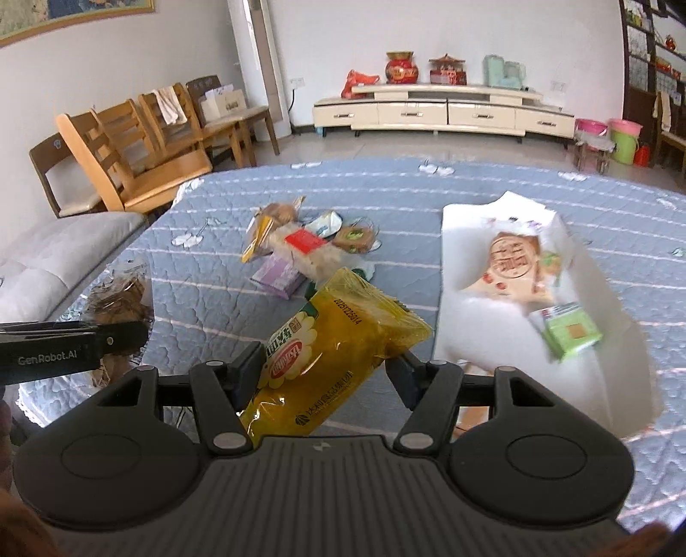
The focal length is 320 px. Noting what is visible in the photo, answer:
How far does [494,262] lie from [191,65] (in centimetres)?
275.7

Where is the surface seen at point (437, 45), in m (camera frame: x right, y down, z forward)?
(0.834, -1.890, 2.005)

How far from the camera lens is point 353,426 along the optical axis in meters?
0.219

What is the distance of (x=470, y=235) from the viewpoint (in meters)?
0.375

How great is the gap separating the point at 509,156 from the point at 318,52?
6.120 feet

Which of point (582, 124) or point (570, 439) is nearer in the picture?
point (570, 439)

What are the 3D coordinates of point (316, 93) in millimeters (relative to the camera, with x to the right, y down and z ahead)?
(-177, -1704, 2629)

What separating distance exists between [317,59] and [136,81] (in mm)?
1587

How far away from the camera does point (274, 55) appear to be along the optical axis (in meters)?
2.395

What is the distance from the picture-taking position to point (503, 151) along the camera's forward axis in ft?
6.538

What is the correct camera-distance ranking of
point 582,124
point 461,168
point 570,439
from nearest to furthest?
point 570,439
point 461,168
point 582,124

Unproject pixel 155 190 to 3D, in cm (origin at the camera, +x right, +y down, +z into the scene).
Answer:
(-63.8, -30.7, 98.2)

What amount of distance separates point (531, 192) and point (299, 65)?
2.800 metres

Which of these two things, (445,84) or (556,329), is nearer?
(556,329)

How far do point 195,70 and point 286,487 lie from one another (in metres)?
2.887

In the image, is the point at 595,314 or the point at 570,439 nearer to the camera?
the point at 570,439

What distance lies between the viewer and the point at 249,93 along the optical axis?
2.512m

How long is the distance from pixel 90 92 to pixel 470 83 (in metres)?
2.832

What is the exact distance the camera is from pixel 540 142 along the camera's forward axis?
6.882 feet

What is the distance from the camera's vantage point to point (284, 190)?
584mm

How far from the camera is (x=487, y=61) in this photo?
1908 mm

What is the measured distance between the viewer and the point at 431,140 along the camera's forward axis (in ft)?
7.562

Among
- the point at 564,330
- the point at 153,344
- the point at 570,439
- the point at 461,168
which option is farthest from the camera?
the point at 461,168
